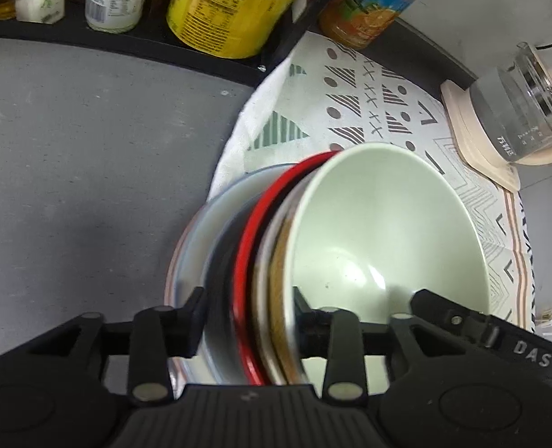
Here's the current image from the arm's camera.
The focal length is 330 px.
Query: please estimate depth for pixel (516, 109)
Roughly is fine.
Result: ~35 cm
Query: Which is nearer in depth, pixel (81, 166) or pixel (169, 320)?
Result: Pixel (169, 320)
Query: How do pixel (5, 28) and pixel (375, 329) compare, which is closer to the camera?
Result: Pixel (375, 329)
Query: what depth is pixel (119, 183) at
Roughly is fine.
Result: ~21 cm
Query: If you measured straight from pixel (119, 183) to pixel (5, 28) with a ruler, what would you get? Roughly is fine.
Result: ~19 cm
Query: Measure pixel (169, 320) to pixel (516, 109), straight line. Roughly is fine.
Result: ~49 cm
